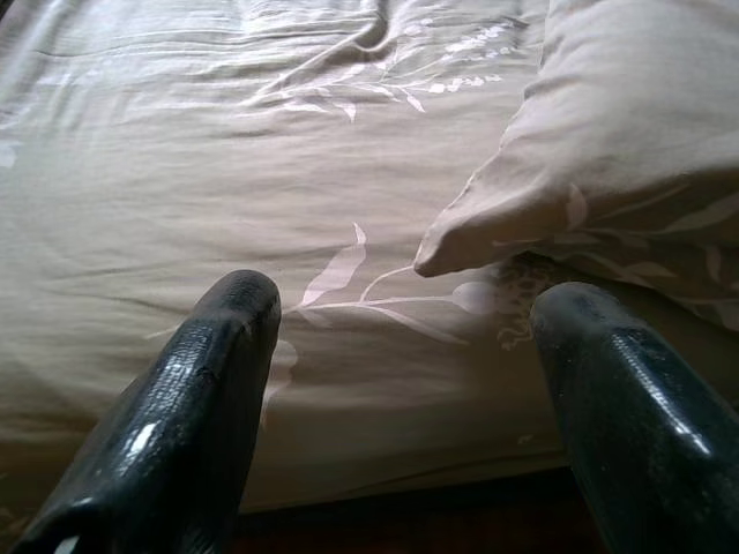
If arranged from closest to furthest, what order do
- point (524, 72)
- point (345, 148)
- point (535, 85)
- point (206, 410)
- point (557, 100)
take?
point (206, 410)
point (557, 100)
point (535, 85)
point (345, 148)
point (524, 72)

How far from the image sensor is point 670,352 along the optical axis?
6.8cm

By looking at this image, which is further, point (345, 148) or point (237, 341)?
point (345, 148)

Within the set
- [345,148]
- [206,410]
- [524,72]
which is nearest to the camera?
[206,410]

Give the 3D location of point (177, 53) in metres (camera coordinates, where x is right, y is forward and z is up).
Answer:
(-0.185, 0.431, 0.212)

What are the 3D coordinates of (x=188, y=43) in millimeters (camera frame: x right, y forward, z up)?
(-178, 439, 226)

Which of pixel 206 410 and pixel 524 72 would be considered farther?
pixel 524 72

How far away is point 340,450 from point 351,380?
58 mm

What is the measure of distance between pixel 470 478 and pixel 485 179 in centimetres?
25.3

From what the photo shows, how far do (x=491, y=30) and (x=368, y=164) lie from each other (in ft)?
0.710

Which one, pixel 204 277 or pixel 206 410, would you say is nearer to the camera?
pixel 206 410

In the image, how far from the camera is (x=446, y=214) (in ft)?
0.860

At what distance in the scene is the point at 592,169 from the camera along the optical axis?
0.223 metres

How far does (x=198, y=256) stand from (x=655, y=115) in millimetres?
275

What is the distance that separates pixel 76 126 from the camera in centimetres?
38.2

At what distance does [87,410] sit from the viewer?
0.894 feet

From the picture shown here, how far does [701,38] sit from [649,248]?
11.4cm

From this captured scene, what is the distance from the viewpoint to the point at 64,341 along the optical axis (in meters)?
0.281

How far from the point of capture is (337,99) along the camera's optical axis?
0.393 m

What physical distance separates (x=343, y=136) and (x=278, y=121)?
0.058 meters

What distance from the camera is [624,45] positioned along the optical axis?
9.78 inches

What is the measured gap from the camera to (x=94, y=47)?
437 mm

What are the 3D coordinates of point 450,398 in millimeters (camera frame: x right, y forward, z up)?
(48, 289, -75)
